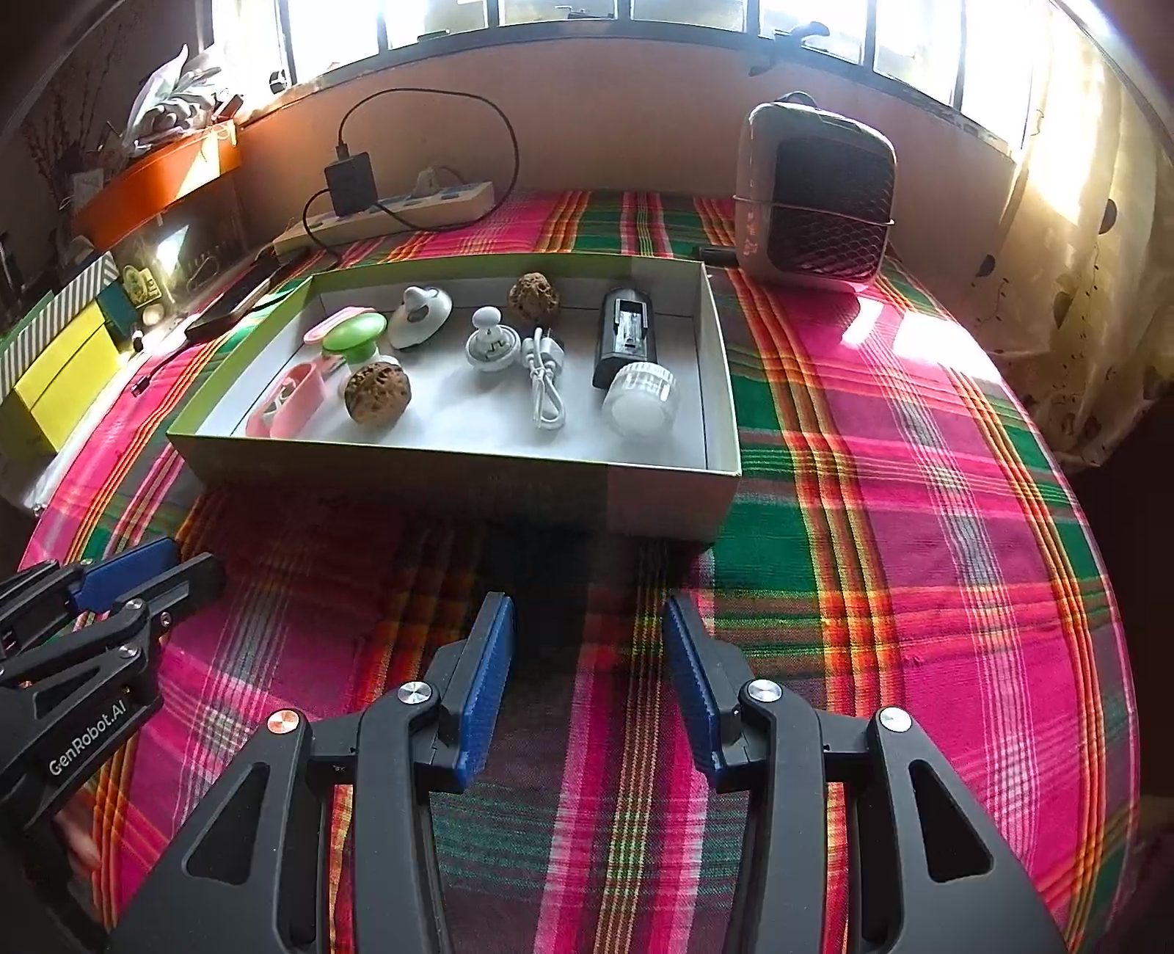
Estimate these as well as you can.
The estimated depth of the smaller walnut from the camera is 20.1 centimetres.
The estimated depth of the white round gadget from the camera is 19.2 centimetres.
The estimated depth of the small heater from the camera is 20.6 centimetres.
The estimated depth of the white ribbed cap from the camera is 15.6 centimetres.
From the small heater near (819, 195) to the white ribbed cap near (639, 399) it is 20.2 centimetres.
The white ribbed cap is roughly 2.5 centimetres across.
